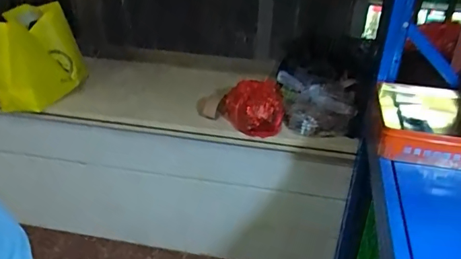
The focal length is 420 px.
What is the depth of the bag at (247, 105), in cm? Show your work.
Endpoints: (217, 108), (284, 108)
Actual size ≈ 18.2 cm
Apparent size = 284 - 217 = 67 px
Depth = focal length × actual size / apparent size = 420 × 18.2 / 67 = 114.1 cm
